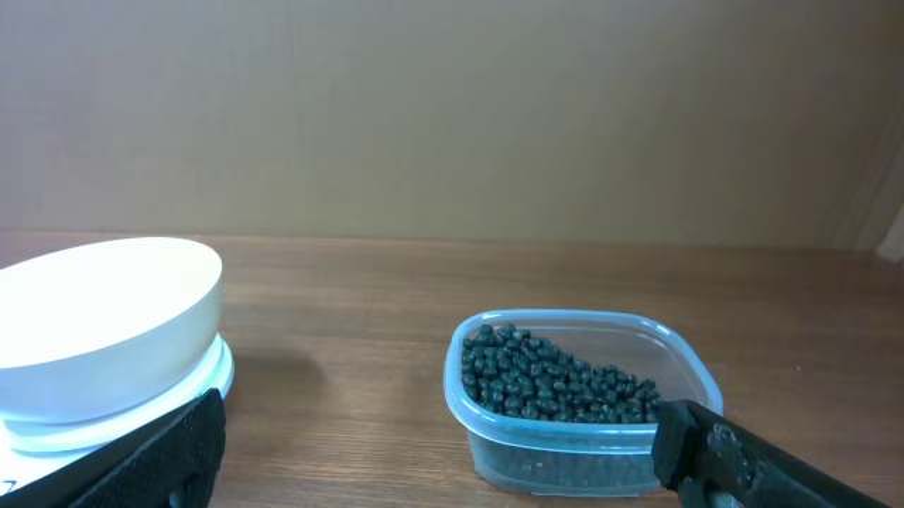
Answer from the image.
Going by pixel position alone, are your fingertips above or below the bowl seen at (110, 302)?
Below

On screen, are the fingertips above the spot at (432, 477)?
Yes

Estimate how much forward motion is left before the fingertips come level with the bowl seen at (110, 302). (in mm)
250 mm

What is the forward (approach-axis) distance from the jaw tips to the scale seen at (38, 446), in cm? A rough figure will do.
13 cm

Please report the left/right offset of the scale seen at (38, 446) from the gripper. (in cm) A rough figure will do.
25 cm left

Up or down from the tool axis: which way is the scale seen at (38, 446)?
Down

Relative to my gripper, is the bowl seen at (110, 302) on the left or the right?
Left

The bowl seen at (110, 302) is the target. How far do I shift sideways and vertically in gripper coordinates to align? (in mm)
280 mm left / 122 mm down

